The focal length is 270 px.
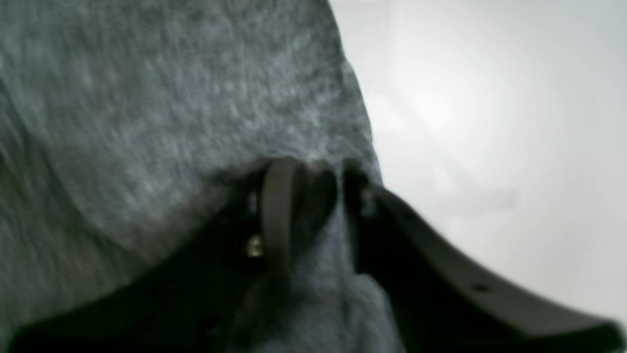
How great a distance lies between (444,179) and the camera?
11.6cm

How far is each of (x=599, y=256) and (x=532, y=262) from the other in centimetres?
3.5

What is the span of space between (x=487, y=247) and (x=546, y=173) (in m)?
0.04

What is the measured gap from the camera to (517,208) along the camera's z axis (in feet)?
0.39

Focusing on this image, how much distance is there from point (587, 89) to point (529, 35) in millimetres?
35

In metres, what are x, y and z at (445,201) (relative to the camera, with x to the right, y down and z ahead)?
(0.057, 0.011, 0.118)

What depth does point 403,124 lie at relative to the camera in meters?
0.11

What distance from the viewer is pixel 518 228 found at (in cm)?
12.1

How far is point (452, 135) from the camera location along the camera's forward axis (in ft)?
0.37

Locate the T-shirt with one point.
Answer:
(147,98)

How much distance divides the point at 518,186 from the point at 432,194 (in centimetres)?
3.9

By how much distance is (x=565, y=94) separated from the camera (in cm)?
11.2

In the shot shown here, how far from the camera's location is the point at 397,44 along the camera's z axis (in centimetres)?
10.4

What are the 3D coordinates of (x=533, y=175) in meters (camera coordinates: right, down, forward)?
(0.096, -0.001, 0.117)

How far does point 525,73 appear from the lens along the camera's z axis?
11.0 cm
